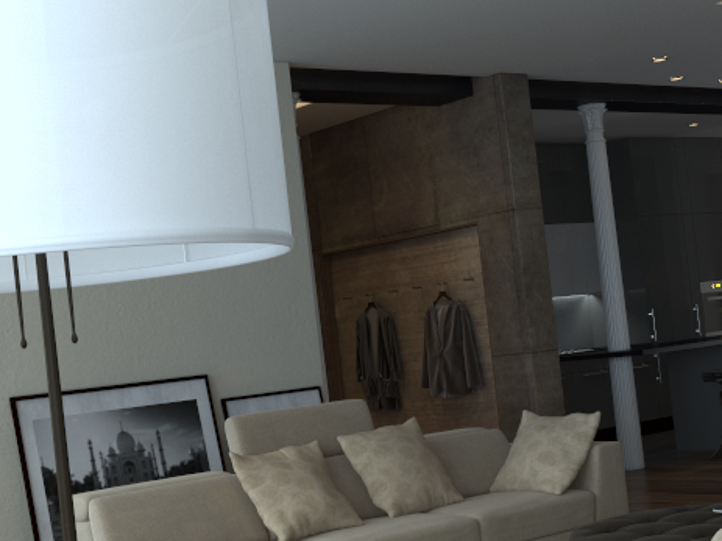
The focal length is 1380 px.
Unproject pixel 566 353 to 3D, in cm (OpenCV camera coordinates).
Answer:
(196, 79, 1310)

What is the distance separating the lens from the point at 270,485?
613 cm

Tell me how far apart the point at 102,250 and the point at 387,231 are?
8525 millimetres

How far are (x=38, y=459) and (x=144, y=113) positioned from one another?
5.91 meters

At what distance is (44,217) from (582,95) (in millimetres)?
9318

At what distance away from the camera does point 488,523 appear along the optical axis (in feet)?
20.6

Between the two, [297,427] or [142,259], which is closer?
[142,259]

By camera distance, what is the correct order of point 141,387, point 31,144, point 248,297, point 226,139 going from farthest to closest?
1. point 248,297
2. point 141,387
3. point 226,139
4. point 31,144

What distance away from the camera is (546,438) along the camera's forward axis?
686 centimetres

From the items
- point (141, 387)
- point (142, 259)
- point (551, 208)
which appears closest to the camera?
point (142, 259)

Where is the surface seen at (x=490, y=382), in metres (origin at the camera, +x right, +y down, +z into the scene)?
(0.95, 0.82, 10.09)

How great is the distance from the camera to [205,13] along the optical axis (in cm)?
175

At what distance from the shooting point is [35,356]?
24.3 feet

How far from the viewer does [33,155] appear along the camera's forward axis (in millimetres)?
1607

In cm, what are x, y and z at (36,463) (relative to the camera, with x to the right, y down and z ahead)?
(-169, 101, 727)

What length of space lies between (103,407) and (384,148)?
394 centimetres

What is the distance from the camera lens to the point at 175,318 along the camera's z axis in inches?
313

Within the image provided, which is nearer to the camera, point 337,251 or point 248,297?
point 248,297

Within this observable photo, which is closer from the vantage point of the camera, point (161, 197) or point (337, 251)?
point (161, 197)

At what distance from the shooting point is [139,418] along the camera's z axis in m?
7.68

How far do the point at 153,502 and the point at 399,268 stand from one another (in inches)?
202

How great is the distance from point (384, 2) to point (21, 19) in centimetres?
587

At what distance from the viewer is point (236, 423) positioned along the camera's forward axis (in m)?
6.40
